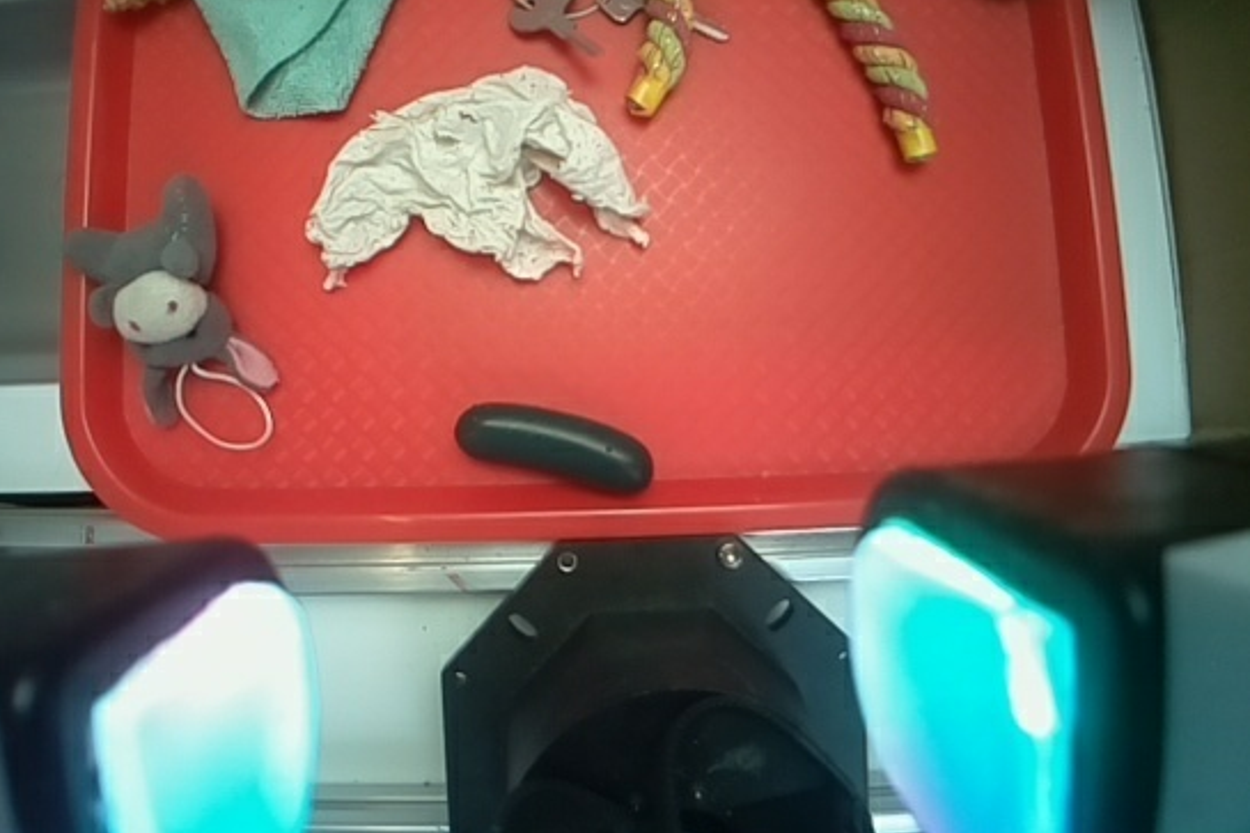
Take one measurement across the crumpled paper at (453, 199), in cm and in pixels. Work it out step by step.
Real span ~ 11.9 cm
Opposite edges: (315, 242), (616, 150)
Span in pixels = sqrt((616 - 315)**2 + (242 - 150)**2) = 315 px
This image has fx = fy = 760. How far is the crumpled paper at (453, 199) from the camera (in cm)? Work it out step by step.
Distance = focal length * real span / span in pixels = 760 * 11.9 / 315 = 28.7 cm
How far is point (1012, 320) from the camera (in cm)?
30.1
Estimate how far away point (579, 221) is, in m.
0.30
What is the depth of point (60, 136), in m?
0.30
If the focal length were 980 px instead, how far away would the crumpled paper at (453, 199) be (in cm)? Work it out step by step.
Distance = focal length * real span / span in pixels = 980 * 11.9 / 315 = 37.0 cm
